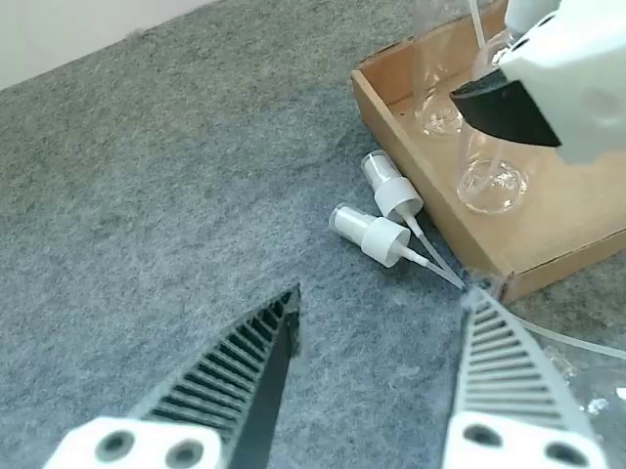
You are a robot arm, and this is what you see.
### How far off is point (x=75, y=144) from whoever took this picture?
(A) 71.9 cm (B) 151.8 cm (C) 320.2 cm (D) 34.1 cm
(D)

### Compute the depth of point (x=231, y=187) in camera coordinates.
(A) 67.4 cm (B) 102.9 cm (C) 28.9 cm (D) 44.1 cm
(C)

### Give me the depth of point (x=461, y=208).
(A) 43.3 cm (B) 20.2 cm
(B)

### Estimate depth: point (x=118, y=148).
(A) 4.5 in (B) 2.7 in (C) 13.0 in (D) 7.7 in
(C)

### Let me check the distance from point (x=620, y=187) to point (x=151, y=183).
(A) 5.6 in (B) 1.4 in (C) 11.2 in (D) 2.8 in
(C)

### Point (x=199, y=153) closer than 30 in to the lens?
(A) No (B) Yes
(B)

